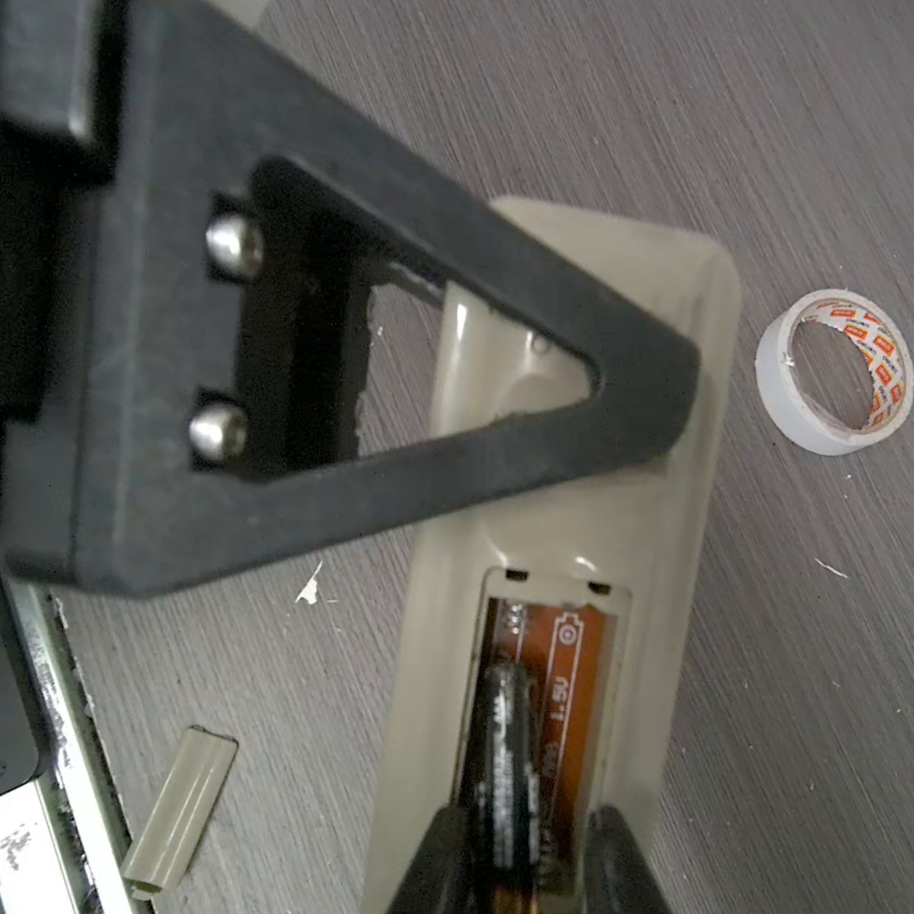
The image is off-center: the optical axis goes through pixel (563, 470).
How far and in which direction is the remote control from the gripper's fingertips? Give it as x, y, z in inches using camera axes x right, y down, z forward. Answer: (0.9, -1.8, 0.1)
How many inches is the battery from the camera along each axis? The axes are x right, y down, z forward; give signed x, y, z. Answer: (-0.2, 1.6, 3.5)
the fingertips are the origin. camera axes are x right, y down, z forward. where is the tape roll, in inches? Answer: (5.7, -4.3, 10.6)
